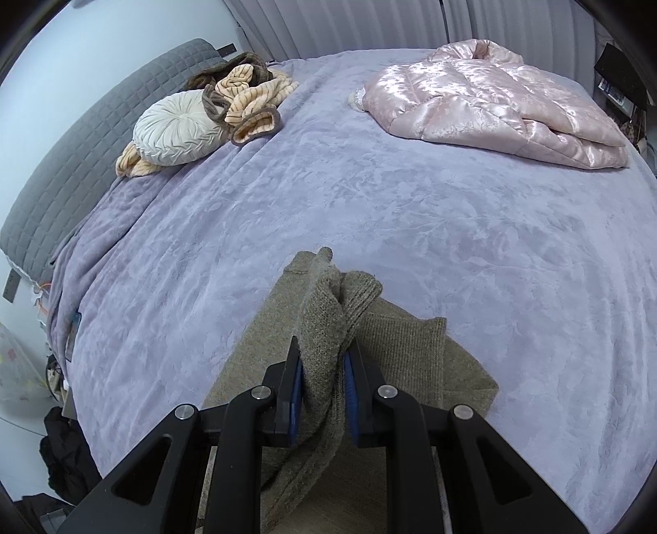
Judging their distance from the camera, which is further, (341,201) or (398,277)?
(341,201)

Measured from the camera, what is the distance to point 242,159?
19.90 inches

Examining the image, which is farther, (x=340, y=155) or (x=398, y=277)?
(x=340, y=155)

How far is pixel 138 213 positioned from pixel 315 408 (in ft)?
2.71

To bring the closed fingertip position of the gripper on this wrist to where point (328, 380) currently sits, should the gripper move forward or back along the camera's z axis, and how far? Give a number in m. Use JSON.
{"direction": "back", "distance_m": 0.024}

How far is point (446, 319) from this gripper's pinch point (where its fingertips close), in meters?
0.14

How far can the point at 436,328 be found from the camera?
0.675 feet

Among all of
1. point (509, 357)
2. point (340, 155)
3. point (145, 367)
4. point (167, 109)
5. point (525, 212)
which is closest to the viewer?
point (509, 357)

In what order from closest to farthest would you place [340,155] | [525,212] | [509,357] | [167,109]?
[509,357] < [525,212] < [340,155] < [167,109]

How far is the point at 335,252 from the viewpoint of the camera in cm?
29.8

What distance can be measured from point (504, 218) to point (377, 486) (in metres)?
0.31

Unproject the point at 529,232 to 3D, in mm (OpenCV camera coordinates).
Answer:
(239, -54, 214)

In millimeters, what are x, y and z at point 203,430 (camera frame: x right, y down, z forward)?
(-38, 49, 65)

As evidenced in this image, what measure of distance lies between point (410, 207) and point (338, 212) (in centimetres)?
9.6

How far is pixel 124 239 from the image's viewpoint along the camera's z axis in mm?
593

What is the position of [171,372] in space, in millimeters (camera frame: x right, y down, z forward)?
(-215, 132, 296)

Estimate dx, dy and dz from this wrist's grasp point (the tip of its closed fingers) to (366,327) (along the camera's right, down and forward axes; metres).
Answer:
(0.041, 0.009, 0.103)

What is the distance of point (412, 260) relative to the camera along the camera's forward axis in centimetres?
25.7

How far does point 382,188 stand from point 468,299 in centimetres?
19.1

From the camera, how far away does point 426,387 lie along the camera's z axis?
0.18 metres

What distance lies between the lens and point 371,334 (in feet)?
0.75

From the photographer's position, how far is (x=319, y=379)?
0.10 m

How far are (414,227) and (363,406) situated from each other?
24.2 cm

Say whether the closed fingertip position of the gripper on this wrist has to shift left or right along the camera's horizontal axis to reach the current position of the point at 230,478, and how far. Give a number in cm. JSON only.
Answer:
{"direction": "left", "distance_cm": 2.3}

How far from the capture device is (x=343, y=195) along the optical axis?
1.124 ft

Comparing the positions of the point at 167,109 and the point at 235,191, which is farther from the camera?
the point at 167,109

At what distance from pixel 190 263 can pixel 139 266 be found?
8.12 inches
